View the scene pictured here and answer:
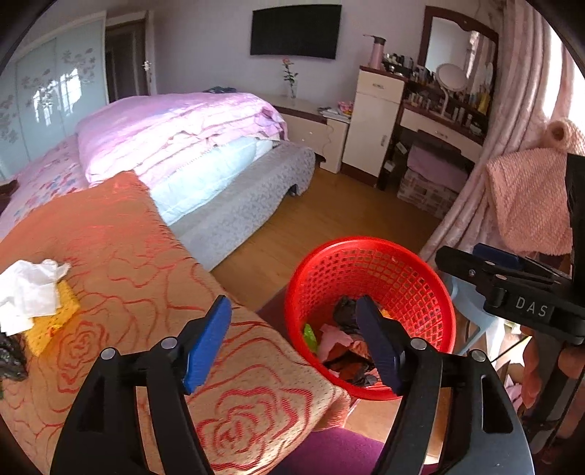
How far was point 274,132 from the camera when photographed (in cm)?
100.7

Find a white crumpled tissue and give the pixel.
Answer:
(31, 289)

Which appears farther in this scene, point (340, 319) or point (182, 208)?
point (182, 208)

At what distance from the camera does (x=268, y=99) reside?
1665 millimetres

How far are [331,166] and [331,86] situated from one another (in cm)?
72.4

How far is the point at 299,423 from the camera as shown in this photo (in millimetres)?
106

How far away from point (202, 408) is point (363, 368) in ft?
0.637

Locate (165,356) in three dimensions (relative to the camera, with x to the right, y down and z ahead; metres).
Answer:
(-0.045, 0.040, 0.063)

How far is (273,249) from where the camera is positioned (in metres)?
1.003

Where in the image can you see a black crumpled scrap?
[9, 356]

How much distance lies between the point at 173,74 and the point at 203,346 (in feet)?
12.676

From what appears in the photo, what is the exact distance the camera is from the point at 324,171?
1549 millimetres

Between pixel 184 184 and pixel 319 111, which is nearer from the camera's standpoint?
pixel 184 184

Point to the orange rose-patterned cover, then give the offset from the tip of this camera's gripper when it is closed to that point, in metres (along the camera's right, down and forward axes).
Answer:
(121, 234), offset (-0.190, -0.045, 0.067)

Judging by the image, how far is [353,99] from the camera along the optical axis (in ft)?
4.805

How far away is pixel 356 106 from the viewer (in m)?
1.165

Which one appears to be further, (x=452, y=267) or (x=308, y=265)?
(x=308, y=265)

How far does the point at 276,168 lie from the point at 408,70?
1.138 metres

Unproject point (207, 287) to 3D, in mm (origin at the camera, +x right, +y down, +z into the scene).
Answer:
(-68, 36, 169)

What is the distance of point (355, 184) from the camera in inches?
57.60
